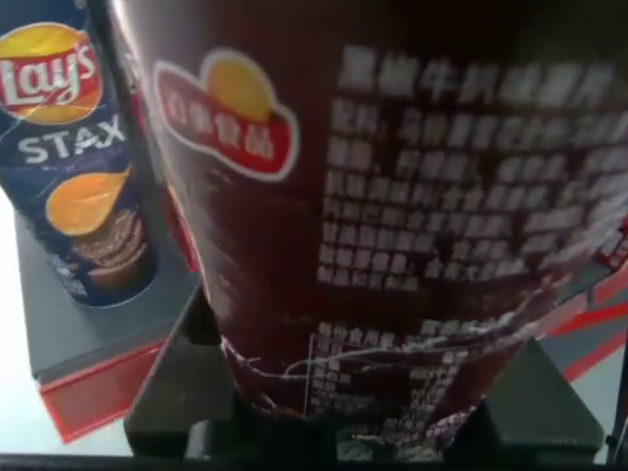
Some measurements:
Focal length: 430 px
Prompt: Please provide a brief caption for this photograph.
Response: Packaged snacks near a robotic gripper

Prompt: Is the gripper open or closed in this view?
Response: The gripper is open, with its dark jaws apart on either side of the large container.

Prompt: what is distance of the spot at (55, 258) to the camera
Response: 0.244 m

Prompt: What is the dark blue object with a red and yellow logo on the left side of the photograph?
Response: It is a canister of Lay's Stax potato crisps.

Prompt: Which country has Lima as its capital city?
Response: Lima is the capital city of Peru.

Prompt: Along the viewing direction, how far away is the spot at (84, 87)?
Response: 0.186 m

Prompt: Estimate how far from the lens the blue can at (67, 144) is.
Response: 0.197 m

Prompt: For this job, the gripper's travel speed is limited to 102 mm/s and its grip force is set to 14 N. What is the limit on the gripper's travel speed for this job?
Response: The gripper's travel speed is limited to 102 mm/s.

